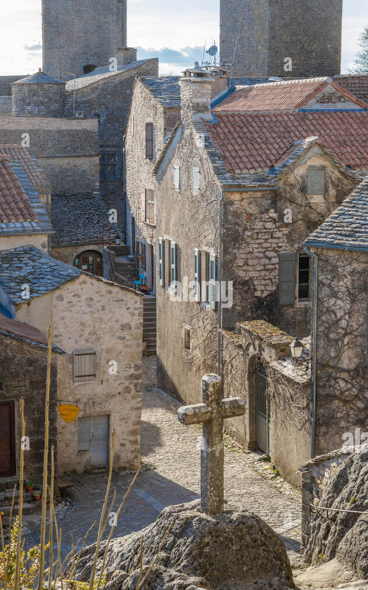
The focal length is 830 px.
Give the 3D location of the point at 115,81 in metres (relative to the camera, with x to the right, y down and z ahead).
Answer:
(-3.64, -11.41, 45.03)

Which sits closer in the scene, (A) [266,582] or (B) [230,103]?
(A) [266,582]

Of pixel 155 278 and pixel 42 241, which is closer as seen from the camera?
pixel 42 241

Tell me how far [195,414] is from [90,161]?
33.3m

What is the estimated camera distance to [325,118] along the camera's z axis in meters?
24.8

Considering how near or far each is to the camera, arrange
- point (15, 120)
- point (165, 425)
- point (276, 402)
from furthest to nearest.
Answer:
point (15, 120) > point (165, 425) > point (276, 402)

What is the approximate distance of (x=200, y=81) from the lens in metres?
23.5

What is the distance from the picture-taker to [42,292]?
18.9 m

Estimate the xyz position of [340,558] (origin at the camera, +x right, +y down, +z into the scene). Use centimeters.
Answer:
(206, 345, 1081)

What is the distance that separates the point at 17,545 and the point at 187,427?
19.2 meters

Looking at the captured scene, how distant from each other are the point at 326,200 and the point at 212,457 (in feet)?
44.2

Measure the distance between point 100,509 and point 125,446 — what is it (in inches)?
114

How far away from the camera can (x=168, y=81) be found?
115ft

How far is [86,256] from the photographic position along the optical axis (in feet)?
126

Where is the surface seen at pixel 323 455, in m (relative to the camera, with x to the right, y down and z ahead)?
(2.36, 2.72, 14.02)

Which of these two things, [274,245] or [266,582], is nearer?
[266,582]

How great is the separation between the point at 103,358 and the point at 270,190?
639 centimetres

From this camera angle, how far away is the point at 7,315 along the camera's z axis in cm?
1900

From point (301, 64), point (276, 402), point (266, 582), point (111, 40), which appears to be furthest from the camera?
point (111, 40)

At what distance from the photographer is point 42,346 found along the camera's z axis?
17.3m

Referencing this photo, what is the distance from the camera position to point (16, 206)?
836 inches

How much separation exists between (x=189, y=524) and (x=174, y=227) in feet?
55.6

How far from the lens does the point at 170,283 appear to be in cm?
2691
